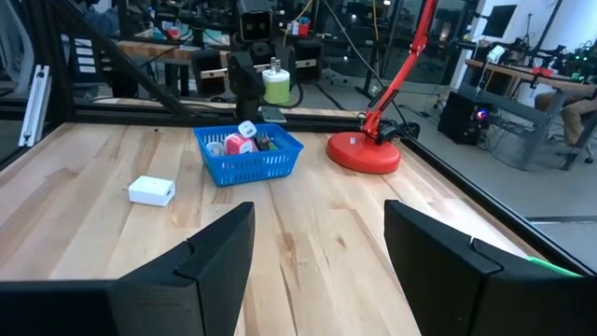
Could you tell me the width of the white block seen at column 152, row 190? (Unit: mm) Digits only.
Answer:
38
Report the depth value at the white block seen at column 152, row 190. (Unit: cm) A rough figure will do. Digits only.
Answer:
39
